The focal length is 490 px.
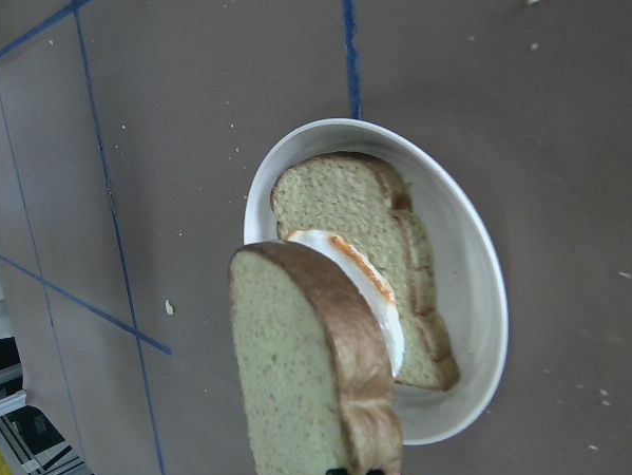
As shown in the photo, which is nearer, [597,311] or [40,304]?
[597,311]

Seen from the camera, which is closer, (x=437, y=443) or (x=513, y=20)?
(x=513, y=20)

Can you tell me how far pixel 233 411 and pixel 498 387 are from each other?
12.09 inches

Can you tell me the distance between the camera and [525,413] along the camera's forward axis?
0.263m

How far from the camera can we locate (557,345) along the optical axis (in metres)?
0.242

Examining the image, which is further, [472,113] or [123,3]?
[123,3]

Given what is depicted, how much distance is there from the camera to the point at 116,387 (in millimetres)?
754

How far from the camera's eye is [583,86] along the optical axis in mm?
206

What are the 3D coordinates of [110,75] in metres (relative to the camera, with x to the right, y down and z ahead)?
(-0.221, -0.174, 0.522)

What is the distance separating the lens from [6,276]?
3.794ft

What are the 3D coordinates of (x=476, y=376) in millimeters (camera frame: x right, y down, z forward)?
(85, 73, 259)

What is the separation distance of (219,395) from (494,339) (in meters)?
0.346

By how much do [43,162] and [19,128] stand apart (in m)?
0.107

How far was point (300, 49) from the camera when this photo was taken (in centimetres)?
31.7

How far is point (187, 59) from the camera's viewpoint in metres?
0.413

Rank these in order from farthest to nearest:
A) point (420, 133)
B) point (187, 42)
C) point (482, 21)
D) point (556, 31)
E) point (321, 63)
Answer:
point (187, 42), point (321, 63), point (420, 133), point (482, 21), point (556, 31)

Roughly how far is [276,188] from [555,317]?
18.2 cm

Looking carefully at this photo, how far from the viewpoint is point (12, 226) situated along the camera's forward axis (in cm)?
99.9

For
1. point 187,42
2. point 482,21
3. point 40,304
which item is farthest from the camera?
point 40,304

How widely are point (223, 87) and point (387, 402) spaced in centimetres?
29.3

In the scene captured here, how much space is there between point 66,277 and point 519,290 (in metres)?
0.762

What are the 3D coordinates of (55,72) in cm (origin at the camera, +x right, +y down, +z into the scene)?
(-34.1, -21.6, 63.4)

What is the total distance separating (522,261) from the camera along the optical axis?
244mm
